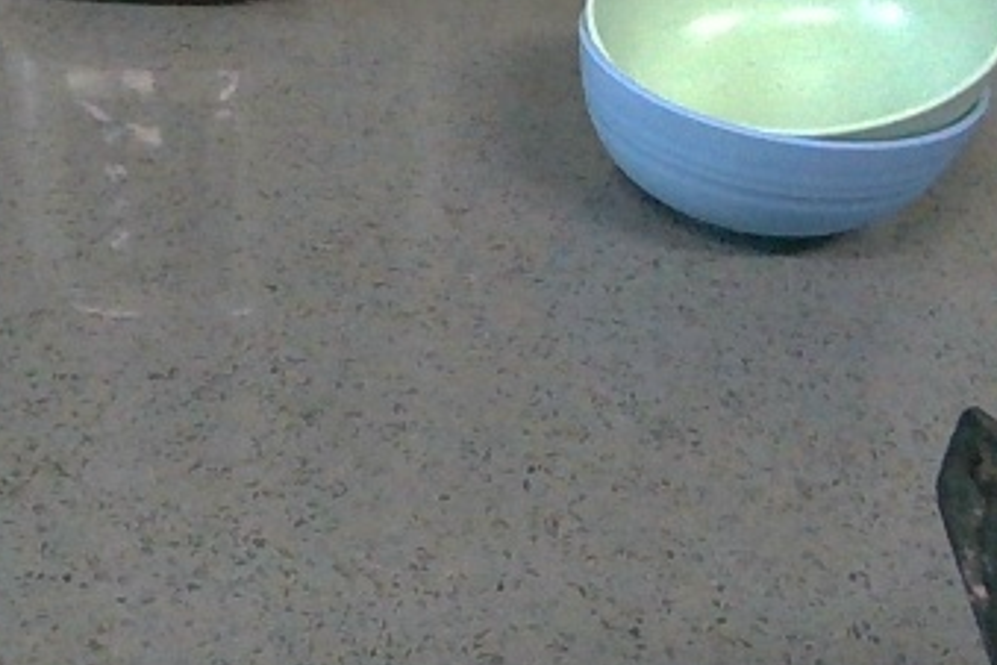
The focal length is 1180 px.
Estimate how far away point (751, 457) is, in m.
0.31
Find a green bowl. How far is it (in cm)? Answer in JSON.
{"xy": [798, 7], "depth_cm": 44.1}
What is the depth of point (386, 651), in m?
0.26
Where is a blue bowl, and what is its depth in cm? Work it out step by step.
Position in the image: (733, 178)
Endpoints: (590, 111), (934, 179)
Apparent size = sqrt((934 - 590)^2 + (179 - 111)^2) = 351 px
True size ≈ 10.8 cm
Depth = focal length * true size / apparent size = 1180 * 10.8 / 351 = 36.3 cm
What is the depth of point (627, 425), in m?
0.32
